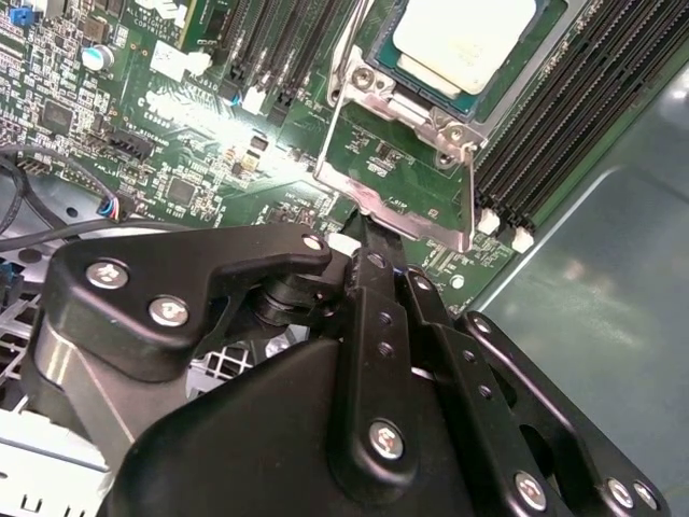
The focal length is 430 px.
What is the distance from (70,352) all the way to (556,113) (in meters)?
0.192

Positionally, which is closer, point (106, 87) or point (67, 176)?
point (106, 87)

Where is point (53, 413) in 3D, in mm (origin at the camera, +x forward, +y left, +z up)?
(75, 52, -28)

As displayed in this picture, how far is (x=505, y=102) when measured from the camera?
179 millimetres

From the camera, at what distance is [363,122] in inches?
7.29

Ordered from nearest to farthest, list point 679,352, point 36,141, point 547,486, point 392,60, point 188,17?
point 547,486
point 188,17
point 392,60
point 36,141
point 679,352

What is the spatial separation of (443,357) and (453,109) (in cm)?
12.1

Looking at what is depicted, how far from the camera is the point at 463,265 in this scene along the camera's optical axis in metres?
0.225

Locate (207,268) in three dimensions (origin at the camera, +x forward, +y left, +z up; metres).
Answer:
(0.083, 0.026, -0.002)

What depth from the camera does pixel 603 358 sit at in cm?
25.7

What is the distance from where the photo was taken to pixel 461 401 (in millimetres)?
81

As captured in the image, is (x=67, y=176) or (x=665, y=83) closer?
(x=665, y=83)

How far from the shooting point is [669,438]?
0.987 feet

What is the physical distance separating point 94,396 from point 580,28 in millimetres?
200

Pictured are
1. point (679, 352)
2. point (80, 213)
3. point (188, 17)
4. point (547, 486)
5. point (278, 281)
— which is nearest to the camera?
point (547, 486)

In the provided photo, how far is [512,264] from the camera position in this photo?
22.1 cm

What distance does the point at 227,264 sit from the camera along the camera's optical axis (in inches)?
3.44

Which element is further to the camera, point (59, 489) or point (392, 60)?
point (59, 489)

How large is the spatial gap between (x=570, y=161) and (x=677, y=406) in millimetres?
212

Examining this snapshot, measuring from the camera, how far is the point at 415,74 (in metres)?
0.169

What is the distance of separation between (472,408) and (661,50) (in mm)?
177

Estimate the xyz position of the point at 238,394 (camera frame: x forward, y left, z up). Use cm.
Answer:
(6.6, 1.6, -2.1)
